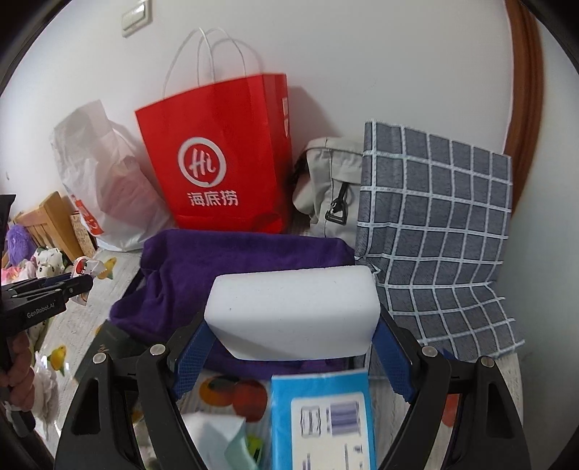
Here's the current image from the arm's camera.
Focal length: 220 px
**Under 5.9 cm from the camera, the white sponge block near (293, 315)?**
No

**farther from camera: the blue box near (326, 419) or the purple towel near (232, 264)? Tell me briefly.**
I'd go with the purple towel.

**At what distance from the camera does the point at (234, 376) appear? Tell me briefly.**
Roughly 22.7 cm.

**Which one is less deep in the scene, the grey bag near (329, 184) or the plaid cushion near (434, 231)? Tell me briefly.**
Going with the plaid cushion.

